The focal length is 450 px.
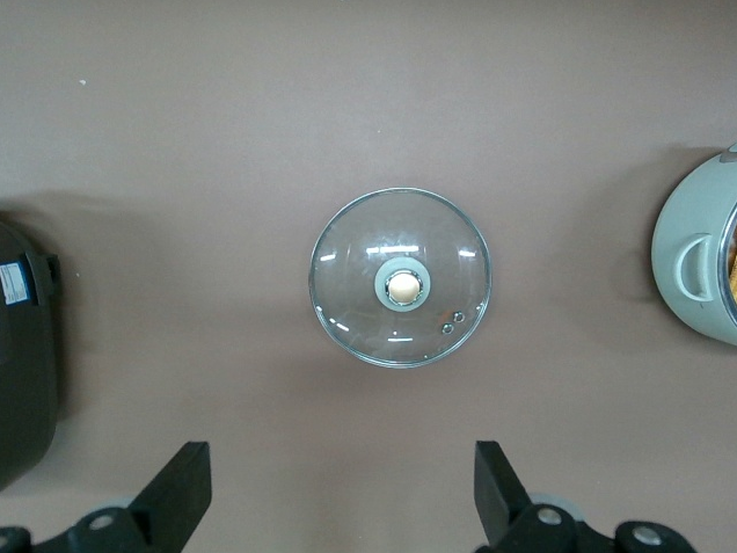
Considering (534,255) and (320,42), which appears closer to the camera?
(320,42)

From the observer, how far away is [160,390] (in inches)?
24.28

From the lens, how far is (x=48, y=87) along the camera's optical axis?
559mm

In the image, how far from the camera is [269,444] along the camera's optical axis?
0.627 meters

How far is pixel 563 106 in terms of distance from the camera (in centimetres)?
55.4

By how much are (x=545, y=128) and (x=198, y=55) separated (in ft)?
1.435

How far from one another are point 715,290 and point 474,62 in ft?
1.217

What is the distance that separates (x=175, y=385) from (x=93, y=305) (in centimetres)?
15.3

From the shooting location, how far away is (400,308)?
0.575m

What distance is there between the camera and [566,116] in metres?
0.556

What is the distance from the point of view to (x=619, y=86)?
21.66 inches

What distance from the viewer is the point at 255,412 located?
620 mm

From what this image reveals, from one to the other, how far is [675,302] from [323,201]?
44.8cm

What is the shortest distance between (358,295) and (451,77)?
0.971ft

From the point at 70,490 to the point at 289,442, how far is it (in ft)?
1.077

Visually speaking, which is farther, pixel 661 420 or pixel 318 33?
pixel 661 420

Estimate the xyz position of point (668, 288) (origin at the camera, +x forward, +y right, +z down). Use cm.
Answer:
(52.9, 35.8, 1.4)

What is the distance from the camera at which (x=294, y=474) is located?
0.633 meters

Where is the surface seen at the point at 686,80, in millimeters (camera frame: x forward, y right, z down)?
(548, 392, -241)

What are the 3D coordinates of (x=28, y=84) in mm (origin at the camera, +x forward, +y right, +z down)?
(558, -421, -238)
